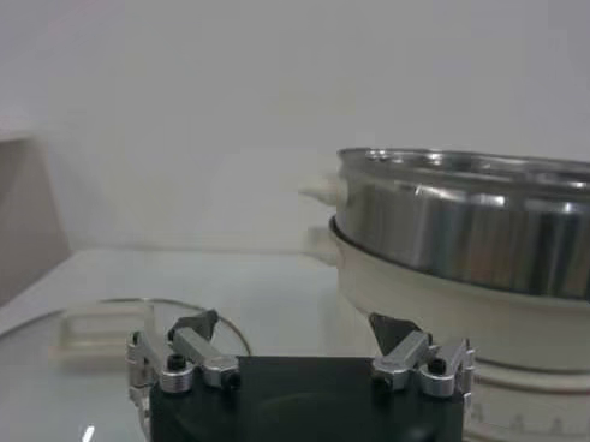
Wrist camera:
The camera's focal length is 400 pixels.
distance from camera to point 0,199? 27.0 in.
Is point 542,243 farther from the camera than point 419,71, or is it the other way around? Point 419,71 is the farther one.
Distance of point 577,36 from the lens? Close to 26.1 in.
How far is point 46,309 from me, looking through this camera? 19.9 in from the camera.
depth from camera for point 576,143 About 27.9 in.
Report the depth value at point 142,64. Depth: 25.1 in.
